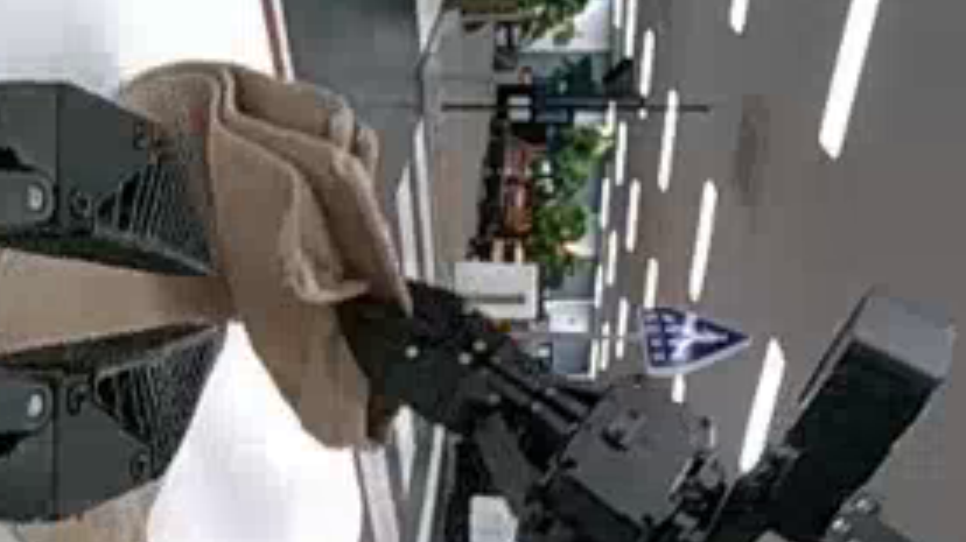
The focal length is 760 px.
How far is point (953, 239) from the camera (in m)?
3.105
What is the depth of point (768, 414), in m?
5.362
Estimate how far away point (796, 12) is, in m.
4.853
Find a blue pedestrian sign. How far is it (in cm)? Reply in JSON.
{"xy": [687, 340], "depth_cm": 354.8}
